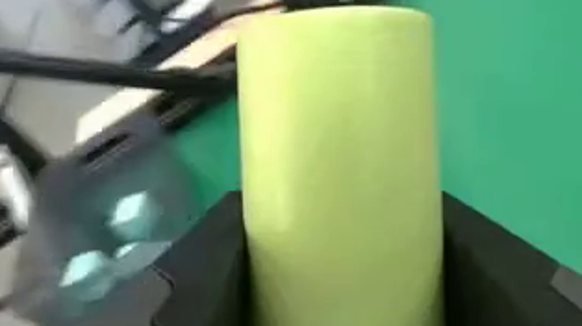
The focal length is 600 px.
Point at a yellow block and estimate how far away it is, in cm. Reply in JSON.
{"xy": [336, 75], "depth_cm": 7.2}
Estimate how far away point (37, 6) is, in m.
3.92
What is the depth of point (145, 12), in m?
2.71
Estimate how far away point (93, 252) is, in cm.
52.5
